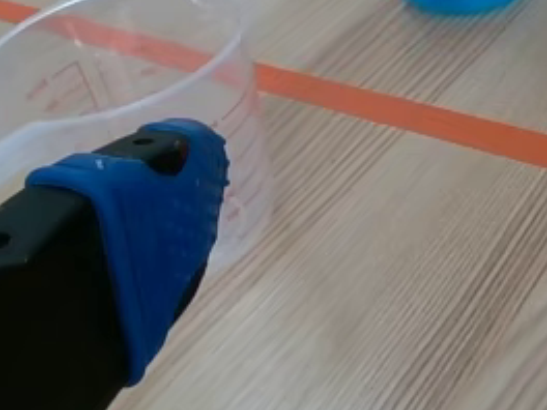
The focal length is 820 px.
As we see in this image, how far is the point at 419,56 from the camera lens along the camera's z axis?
15.44 inches

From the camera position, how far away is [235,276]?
0.999 feet

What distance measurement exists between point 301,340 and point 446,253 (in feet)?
0.199

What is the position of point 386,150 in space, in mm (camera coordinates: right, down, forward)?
(48, -23, 342)

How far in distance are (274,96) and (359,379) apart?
0.176 meters

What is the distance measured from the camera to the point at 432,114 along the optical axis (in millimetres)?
353

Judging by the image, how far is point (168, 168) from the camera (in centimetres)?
10.9

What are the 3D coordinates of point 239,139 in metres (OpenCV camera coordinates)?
(-0.011, -0.022, 0.277)

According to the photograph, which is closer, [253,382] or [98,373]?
[98,373]

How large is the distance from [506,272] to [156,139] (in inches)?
7.45

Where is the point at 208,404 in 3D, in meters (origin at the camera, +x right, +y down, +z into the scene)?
(-0.020, 0.063, 0.264)

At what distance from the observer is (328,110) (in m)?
0.374

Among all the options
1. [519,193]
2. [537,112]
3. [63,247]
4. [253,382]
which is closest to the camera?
[63,247]

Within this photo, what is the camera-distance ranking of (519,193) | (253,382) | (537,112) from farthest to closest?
1. (537,112)
2. (519,193)
3. (253,382)

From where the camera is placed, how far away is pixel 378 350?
0.263 meters

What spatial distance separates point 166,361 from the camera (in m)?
0.281

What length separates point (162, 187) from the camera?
107 mm

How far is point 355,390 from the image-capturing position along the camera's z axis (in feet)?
0.832

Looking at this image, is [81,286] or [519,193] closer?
[81,286]

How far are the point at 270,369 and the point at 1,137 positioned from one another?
0.365ft

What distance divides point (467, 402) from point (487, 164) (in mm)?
113

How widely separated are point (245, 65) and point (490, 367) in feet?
0.409
